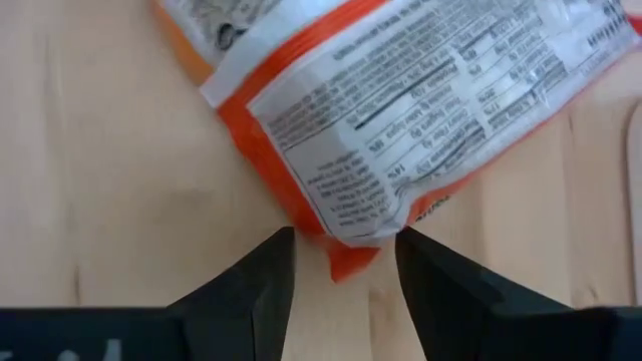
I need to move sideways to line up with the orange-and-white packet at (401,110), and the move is 10 millimeters to the right.
